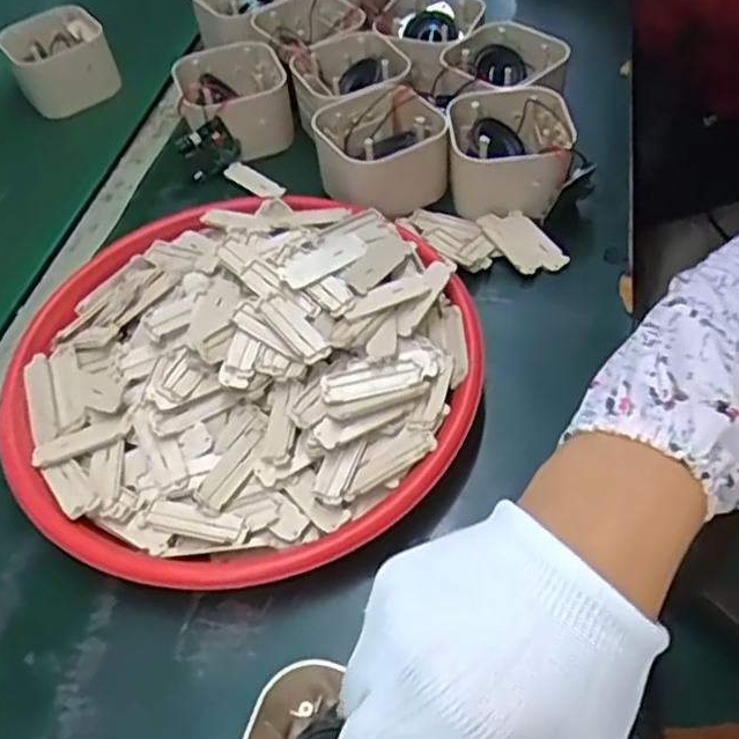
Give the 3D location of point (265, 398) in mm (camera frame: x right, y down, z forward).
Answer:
(-63, 18, 452)

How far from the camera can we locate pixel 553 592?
230mm

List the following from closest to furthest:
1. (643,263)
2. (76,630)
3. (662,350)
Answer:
(662,350) < (76,630) < (643,263)

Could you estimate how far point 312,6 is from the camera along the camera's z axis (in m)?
0.70

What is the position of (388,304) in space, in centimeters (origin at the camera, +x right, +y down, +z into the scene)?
(1.1, -4.0, 46.0)

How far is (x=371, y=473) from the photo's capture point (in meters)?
0.42

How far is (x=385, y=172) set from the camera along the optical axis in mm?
568

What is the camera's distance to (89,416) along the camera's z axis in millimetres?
449

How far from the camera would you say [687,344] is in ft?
0.96

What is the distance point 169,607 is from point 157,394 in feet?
0.39

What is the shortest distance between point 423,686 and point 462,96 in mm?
467

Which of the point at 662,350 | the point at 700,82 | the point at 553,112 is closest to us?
the point at 662,350

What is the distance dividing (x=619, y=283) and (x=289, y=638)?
1.044 feet

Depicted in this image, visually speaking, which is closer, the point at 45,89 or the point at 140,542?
the point at 140,542

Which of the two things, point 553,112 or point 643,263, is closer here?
point 553,112

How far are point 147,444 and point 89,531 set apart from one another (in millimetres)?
57

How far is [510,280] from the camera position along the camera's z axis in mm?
524

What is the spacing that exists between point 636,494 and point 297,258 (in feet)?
0.93

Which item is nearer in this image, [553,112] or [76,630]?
[76,630]

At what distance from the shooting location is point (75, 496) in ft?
1.36

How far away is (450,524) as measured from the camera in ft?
1.39

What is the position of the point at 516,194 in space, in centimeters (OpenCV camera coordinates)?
(10.8, -12.8, 54.4)

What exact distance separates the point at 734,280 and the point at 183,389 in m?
0.30
